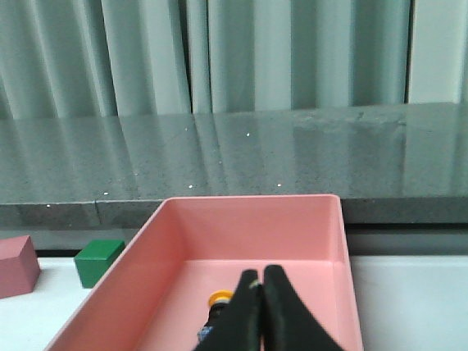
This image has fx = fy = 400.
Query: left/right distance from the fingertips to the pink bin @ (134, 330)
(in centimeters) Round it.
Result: 14 cm left
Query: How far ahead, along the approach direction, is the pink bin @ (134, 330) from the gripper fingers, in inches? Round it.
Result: ~10 in
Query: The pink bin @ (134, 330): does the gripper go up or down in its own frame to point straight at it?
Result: down
